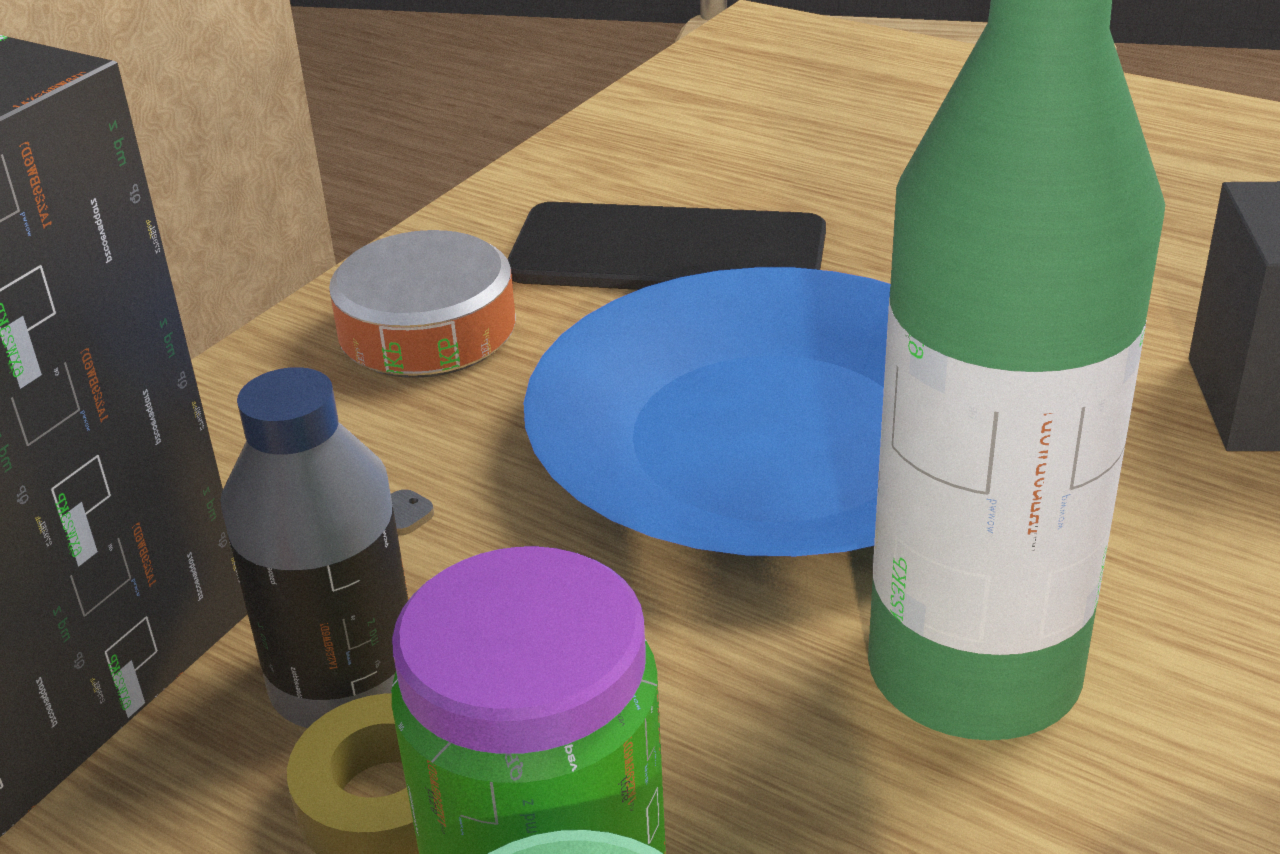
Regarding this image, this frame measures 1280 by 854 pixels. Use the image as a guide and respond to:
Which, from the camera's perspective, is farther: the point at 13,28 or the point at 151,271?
the point at 13,28

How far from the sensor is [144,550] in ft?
1.773

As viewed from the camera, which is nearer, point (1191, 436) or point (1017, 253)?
point (1017, 253)

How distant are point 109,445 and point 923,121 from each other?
0.567 m

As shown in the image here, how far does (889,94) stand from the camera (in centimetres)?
96.0

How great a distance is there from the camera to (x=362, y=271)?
740mm

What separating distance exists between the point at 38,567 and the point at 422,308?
0.251m

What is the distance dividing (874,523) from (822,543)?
0.030 m

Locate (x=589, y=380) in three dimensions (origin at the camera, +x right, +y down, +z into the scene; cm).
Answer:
(-2.2, -2.0, 69.5)

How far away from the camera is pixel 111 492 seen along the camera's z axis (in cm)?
51.9

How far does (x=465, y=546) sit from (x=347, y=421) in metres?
0.108

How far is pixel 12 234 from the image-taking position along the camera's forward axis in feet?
1.496

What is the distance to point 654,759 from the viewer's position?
404 millimetres

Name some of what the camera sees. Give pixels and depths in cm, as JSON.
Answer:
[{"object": "plate", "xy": [723, 410], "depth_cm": 69.0}, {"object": "phone", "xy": [657, 243], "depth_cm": 80.5}]

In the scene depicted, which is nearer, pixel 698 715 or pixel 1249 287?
pixel 698 715

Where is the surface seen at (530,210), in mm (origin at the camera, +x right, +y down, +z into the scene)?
(-58, -116, 842)

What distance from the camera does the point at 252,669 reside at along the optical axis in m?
0.577

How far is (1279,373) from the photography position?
2.080ft
